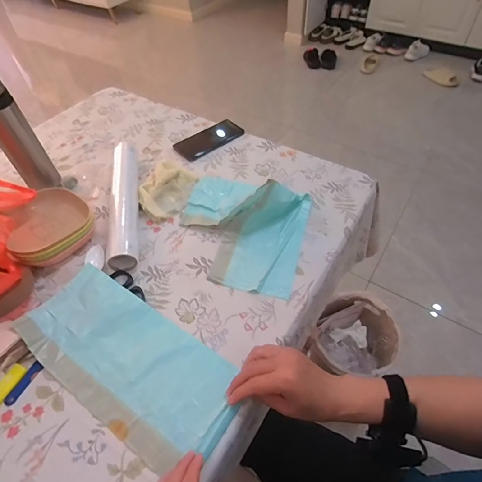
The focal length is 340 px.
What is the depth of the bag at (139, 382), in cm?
46.3
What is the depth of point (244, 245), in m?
0.55
